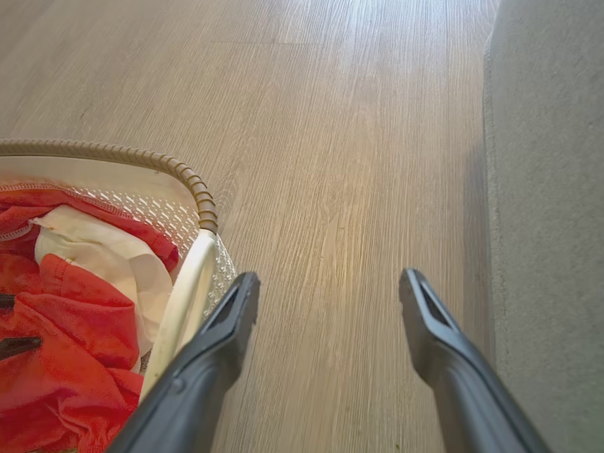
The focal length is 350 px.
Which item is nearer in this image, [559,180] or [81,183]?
[559,180]

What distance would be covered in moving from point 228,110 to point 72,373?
359 mm

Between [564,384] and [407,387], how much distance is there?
0.19 m

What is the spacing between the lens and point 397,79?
48.0 centimetres

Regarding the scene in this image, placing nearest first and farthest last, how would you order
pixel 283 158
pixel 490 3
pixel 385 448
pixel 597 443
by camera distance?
pixel 597 443 < pixel 385 448 < pixel 283 158 < pixel 490 3

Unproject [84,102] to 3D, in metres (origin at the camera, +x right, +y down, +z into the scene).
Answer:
(-0.336, -0.192, 0.556)

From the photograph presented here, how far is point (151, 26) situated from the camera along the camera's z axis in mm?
629

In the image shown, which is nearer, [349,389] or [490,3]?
[349,389]

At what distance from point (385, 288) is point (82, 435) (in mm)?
275

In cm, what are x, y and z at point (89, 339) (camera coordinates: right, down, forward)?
(-16.7, 8.9, 28.5)

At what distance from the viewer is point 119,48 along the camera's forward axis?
61.1cm

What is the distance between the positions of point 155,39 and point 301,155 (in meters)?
0.38

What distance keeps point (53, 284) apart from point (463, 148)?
1.428 ft

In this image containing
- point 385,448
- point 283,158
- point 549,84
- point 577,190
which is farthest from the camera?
point 283,158

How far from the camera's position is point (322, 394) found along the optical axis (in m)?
0.31

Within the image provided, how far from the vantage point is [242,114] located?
0.49 meters

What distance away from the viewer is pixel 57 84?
59.3 cm

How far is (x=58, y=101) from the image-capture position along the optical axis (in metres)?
0.57

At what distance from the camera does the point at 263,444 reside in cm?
29.8

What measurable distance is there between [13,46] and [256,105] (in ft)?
1.81

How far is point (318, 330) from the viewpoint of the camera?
13.20 inches

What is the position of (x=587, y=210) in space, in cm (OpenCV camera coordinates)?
(11.1, -0.6, 12.8)
